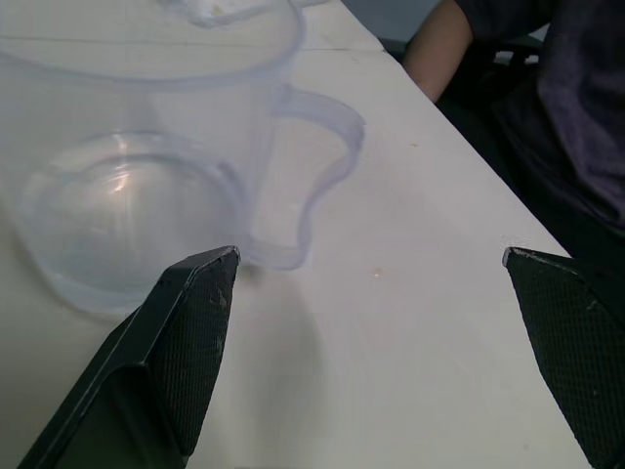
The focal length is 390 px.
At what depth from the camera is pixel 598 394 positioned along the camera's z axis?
0.07 m

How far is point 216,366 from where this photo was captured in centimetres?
8.2

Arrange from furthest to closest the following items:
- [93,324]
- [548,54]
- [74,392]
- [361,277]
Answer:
[548,54] → [361,277] → [93,324] → [74,392]

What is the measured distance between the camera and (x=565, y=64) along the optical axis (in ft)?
1.77

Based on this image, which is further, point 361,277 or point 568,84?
point 568,84

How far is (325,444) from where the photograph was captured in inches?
5.63

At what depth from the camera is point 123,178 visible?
0.18 meters

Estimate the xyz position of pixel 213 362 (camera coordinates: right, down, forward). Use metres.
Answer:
(-0.020, 0.027, 0.080)

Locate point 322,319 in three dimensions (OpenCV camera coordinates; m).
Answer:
(0.007, 0.039, 0.175)

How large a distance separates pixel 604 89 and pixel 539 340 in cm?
59.4

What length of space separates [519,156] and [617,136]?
125 mm

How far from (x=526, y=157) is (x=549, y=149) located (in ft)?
0.11

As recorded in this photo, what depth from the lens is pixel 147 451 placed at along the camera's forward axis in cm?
6.0

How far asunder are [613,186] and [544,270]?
1.966ft

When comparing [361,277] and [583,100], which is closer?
[361,277]

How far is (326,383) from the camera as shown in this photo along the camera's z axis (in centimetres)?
15.8

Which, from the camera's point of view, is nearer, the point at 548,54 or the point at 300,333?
the point at 300,333

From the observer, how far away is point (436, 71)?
25.31 inches

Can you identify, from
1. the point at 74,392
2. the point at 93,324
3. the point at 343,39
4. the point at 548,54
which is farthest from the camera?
the point at 548,54

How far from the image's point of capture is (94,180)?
0.17 m

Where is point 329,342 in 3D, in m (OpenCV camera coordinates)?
(0.010, 0.048, 0.170)

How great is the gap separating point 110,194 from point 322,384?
0.12 metres

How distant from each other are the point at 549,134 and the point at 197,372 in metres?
0.66
